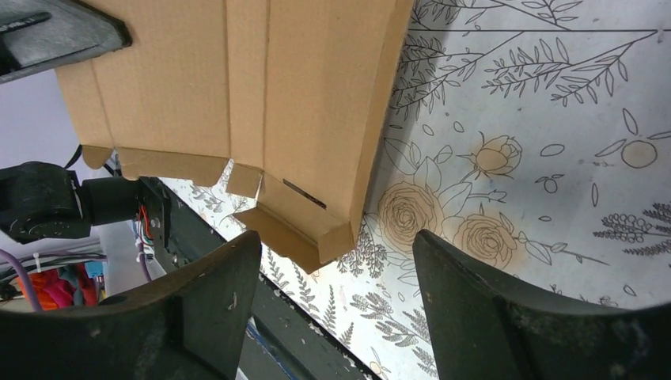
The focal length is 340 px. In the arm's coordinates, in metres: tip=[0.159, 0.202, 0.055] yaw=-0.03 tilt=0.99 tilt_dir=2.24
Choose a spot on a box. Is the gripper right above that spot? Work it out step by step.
Box: pixel (248, 81)
Going straight down, the gripper lands at: (404, 215)
Offset right in the picture ~ -0.087 m
Offset up in the picture ~ 0.075 m
Picture right, in the arm's axes = (cos(yaw), sin(yaw)) = (cos(-0.03), sin(-0.03)) = (1.000, -0.030)
Picture up, in the arm's axes = (-sin(yaw), cos(yaw)) = (0.030, 1.000)
Move = offset right * picture right + offset up * picture up = -0.087 * (1.000, -0.030) + 0.075 * (0.030, 1.000) = (-0.085, 0.078) m
Target = tip + move = (0.159, 0.202) + (-0.085, 0.078) = (0.074, 0.280) m
Length of the move = sqrt((-0.085)**2 + 0.078**2) = 0.115 m
Lined up (within 0.02 m)? 0.115 >= 0.02, so no
